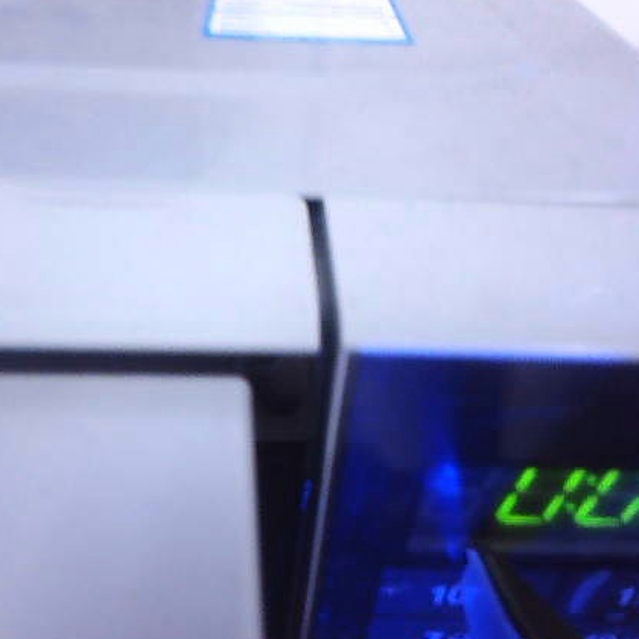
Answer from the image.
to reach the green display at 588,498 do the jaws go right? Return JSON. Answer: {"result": true}
